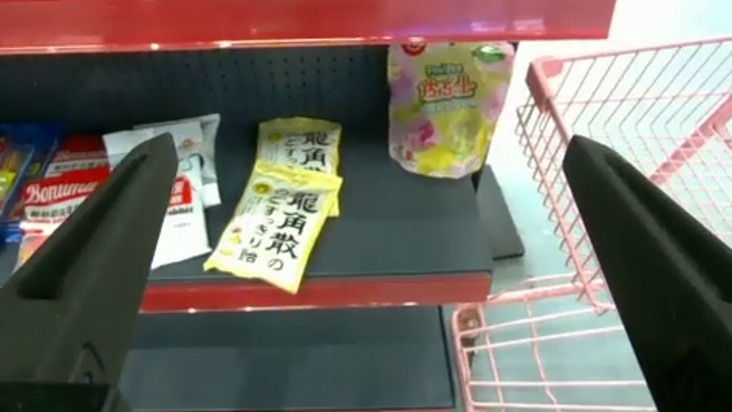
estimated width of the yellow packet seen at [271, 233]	12.1 cm.
